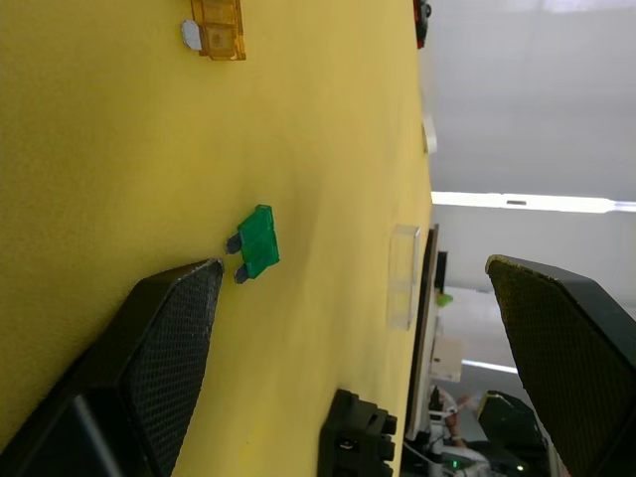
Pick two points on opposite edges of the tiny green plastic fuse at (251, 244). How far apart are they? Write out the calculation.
Real span ≈ 1.8 cm
Endpoints: (247, 216), (256, 277)
Apparent span = √((256 - 247)² + (277 - 216)²) = 62 px
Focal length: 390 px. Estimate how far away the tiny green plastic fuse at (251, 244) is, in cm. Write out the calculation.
Distance from the camera = focal length × real span / apparent span = 390 × 1.8 / 62 = 11.3 cm
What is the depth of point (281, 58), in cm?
12.5
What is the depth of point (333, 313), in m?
0.200
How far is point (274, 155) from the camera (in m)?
0.126
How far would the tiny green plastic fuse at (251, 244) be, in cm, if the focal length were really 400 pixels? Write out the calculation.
Distance from the camera = focal length × real span / apparent span = 400 × 1.8 / 62 = 11.6 cm
